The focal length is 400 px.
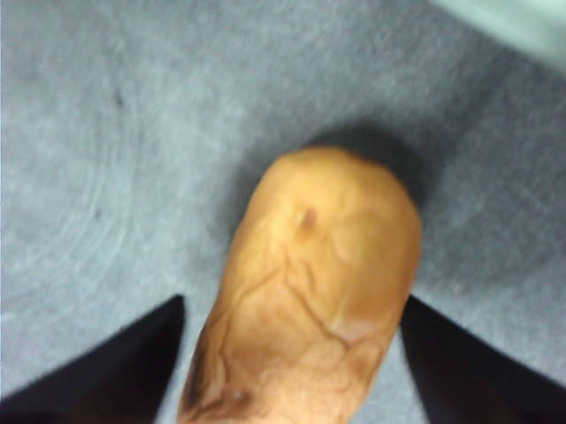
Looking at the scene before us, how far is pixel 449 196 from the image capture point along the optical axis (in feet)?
0.417

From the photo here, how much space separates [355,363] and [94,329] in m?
0.111

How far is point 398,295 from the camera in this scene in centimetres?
9.5

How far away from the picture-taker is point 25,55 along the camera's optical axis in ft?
0.440

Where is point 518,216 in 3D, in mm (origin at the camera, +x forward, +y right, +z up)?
(126, 72, -2)

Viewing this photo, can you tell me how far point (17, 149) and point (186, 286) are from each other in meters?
0.077

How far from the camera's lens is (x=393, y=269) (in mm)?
93

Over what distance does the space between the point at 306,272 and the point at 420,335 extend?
3.4 cm

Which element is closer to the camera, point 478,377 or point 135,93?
point 478,377

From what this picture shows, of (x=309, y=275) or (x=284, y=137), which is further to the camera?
(x=284, y=137)

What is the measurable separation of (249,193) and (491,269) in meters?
0.083

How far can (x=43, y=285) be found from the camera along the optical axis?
155 mm

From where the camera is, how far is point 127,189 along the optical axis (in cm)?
14.1

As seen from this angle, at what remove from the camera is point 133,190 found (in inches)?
5.53

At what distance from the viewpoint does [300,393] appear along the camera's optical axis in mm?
100

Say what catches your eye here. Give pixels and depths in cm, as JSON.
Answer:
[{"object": "potato", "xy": [309, 309], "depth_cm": 9.6}]

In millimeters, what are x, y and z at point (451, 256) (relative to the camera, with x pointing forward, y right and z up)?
(132, 53, -15)

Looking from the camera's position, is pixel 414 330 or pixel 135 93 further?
pixel 135 93
